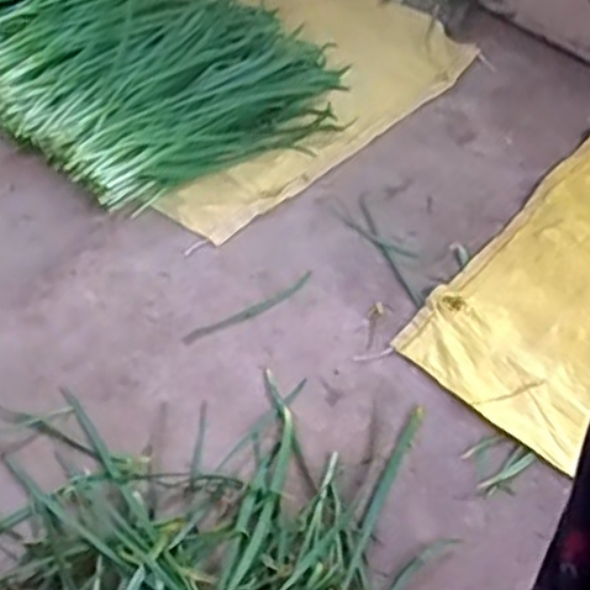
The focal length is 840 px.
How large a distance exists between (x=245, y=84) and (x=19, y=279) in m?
0.384

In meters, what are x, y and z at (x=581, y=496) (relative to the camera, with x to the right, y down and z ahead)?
(0.142, 0.100, 0.409)

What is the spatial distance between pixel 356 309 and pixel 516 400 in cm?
20.0

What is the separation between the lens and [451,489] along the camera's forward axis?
79.3cm

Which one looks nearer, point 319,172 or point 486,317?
point 486,317

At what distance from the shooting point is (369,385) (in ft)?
2.872

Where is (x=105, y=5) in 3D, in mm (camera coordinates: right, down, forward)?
(-252, -384, 1132)

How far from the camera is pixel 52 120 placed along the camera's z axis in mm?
1030

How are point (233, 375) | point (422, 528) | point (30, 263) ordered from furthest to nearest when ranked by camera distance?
point (30, 263) > point (233, 375) > point (422, 528)

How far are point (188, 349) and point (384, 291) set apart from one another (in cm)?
23.5

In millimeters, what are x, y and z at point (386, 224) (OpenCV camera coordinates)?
(111, -85, 1022)

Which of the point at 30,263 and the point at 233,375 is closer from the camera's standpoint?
the point at 233,375

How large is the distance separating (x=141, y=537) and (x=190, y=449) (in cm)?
10.7

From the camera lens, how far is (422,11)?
128.1 cm

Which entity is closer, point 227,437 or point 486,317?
point 227,437

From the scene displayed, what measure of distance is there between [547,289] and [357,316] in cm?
21.8

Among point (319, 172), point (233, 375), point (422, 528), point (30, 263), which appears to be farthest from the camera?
point (319, 172)

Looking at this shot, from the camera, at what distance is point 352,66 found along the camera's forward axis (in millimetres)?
1189

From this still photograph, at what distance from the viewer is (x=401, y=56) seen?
123.8 centimetres

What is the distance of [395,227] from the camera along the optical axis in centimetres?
101.7

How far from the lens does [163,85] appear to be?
3.493ft

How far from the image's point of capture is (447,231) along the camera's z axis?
1023 millimetres

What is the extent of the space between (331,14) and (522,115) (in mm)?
325
